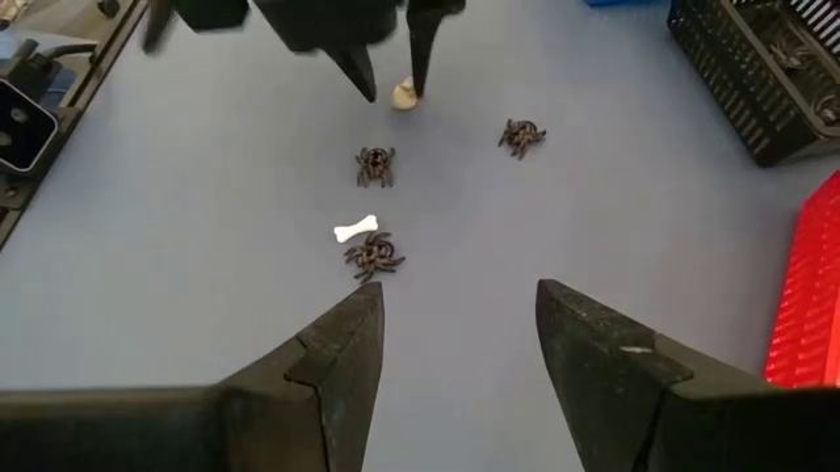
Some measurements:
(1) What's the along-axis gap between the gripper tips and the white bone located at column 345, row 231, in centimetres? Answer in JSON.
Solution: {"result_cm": 14}
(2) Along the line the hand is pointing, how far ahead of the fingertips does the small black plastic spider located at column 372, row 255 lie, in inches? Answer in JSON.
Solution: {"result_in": 5}
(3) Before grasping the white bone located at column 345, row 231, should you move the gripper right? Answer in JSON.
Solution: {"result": false}
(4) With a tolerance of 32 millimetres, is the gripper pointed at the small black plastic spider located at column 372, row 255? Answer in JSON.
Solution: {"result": false}
